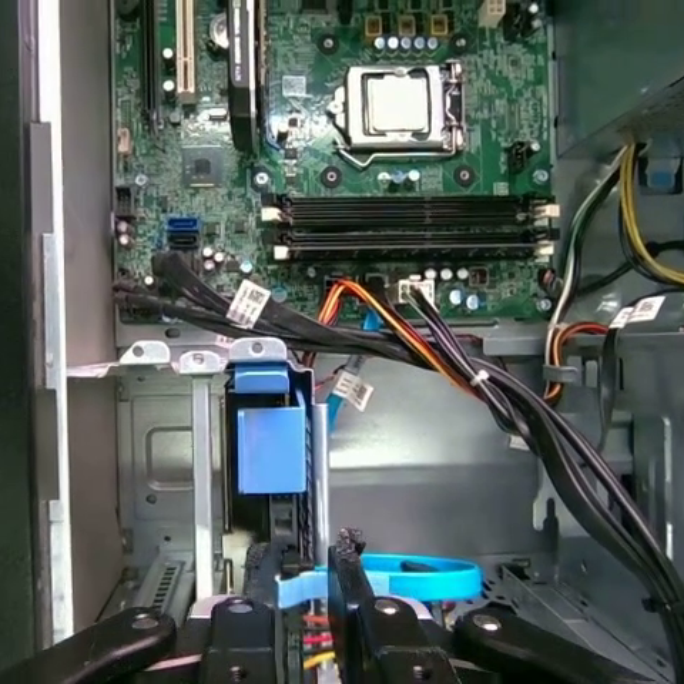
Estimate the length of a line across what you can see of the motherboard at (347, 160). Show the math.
Actual size ≈ 24.4 cm
Edges: (114, 160), (550, 160)
Size in pixels = 550 − 114 = 436 px
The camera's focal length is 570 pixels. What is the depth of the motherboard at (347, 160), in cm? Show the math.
Depth = focal length × actual size ÷ size in pixels = 570 × 24.4 ÷ 436 = 31.9 cm
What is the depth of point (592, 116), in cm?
29.2
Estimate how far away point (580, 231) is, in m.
0.313
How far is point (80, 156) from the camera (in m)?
0.249
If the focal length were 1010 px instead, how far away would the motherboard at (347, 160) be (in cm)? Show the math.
Depth = focal length × actual size ÷ size in pixels = 1010 × 24.4 ÷ 436 = 56.5 cm
